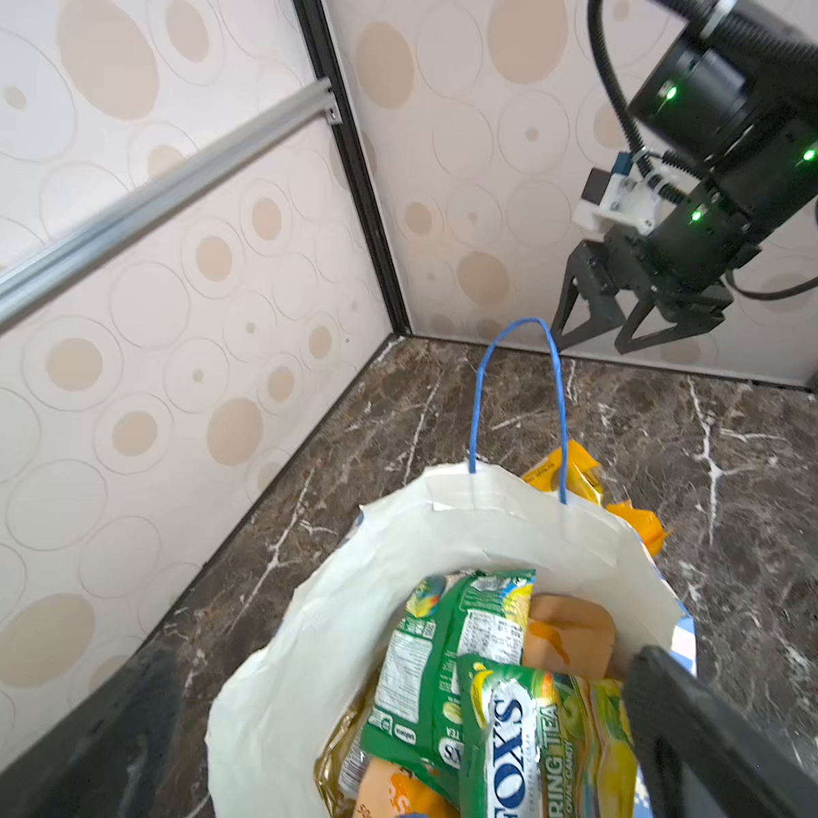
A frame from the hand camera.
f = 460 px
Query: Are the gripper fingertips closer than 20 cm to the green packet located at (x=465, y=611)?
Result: nope
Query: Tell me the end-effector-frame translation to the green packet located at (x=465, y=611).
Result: 5.5 cm to the right / 22.4 cm down / 20.8 cm forward
